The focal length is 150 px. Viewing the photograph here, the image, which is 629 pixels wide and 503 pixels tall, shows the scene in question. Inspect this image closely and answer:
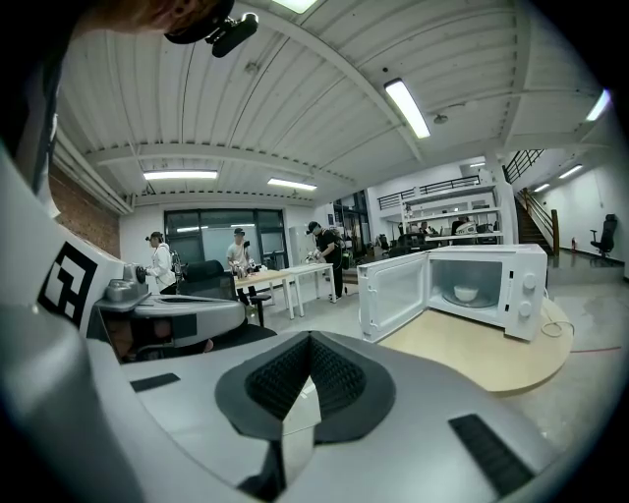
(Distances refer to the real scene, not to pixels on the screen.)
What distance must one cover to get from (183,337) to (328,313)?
246.4 cm

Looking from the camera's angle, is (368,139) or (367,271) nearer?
(367,271)

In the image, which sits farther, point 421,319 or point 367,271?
point 421,319

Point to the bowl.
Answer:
(466,293)

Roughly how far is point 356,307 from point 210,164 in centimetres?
372.1

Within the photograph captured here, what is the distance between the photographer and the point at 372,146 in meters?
2.351

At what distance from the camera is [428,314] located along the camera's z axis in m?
0.500

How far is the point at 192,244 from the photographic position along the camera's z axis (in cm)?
333.8

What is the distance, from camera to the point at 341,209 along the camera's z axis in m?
5.231

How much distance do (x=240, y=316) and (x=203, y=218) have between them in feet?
15.142

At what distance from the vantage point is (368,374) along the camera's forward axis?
2.11 inches

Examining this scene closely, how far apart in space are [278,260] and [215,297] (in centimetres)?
345.6

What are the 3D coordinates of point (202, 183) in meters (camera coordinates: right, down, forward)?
(-2.490, -1.710, 2.716)

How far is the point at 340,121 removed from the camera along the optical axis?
1.704 m

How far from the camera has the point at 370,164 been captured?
119.02 inches

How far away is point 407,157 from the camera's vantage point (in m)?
2.660

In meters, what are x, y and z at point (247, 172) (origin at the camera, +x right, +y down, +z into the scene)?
(-1.407, -1.852, 2.789)

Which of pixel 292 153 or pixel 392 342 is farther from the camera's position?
pixel 292 153
